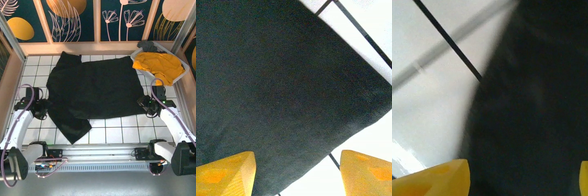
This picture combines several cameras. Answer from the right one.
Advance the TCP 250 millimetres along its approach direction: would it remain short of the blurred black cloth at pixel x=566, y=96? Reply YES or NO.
NO
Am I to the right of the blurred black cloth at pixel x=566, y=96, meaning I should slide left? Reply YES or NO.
NO
